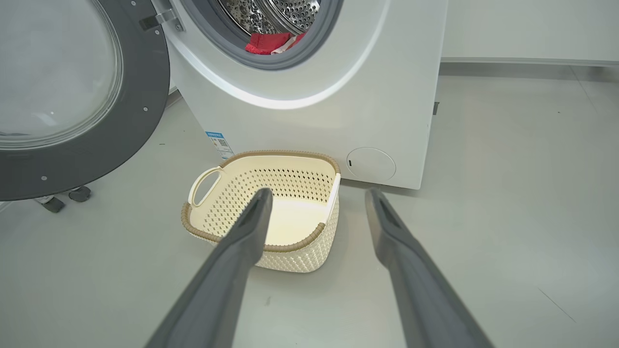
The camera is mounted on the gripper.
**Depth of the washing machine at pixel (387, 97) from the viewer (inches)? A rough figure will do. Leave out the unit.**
15

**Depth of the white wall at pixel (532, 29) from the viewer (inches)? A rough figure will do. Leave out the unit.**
25

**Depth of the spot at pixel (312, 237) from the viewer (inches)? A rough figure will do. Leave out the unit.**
13

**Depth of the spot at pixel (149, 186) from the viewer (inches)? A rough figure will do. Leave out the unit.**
29

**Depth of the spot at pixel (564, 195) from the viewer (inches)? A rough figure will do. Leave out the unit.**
17

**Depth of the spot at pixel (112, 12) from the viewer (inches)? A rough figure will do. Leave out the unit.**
14

